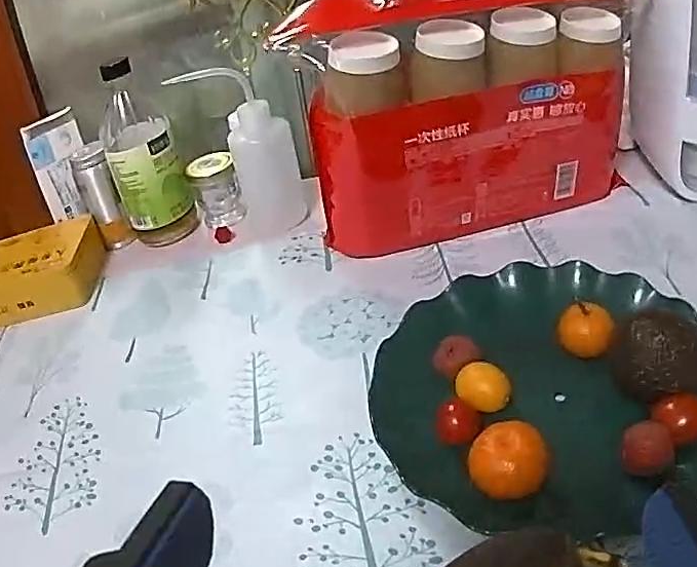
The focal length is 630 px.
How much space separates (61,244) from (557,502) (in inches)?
20.41

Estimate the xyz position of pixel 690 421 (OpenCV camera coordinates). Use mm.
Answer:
(201, 80, 327)

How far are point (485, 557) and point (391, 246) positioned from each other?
327 millimetres

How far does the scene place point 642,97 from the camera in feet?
1.870

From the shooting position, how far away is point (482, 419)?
38.6 centimetres

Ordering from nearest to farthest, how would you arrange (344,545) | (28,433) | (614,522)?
(614,522) → (344,545) → (28,433)

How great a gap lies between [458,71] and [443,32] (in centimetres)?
3.4

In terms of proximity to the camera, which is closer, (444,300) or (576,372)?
(576,372)

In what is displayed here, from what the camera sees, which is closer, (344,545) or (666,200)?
(344,545)

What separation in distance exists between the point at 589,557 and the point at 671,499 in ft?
0.657

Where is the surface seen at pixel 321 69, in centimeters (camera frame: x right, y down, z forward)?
(-2.2, -15.9, 45.1)

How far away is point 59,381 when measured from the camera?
19.80 inches

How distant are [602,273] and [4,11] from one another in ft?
2.162

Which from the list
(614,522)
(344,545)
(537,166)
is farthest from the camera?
(537,166)

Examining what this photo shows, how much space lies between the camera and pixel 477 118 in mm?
485

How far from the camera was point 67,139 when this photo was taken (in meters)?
0.646

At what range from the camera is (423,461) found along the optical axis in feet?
1.183

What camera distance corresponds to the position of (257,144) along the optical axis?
1.891ft

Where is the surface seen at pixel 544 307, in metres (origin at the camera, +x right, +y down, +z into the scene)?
(0.146, 0.017, 0.457)

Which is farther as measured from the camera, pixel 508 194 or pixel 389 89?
pixel 508 194

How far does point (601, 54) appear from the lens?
0.479 m

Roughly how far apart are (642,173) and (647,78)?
0.365 ft

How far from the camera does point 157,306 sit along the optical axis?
0.563 m
